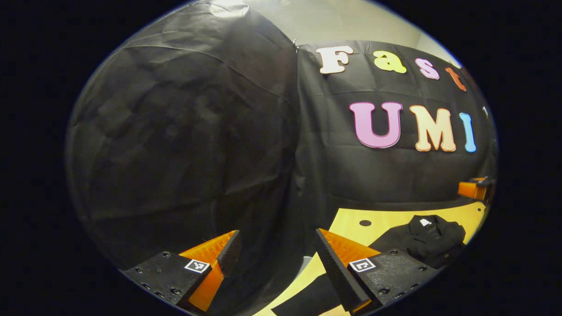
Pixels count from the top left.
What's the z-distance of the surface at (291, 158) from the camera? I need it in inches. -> About 32.0 in
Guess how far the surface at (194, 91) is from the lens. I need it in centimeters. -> About 23.4 cm
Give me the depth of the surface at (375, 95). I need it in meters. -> About 0.644 m
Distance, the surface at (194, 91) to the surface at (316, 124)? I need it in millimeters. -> About 780 mm
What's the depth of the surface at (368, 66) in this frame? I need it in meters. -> About 0.625 m
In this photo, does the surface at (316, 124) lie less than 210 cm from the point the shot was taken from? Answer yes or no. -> Yes
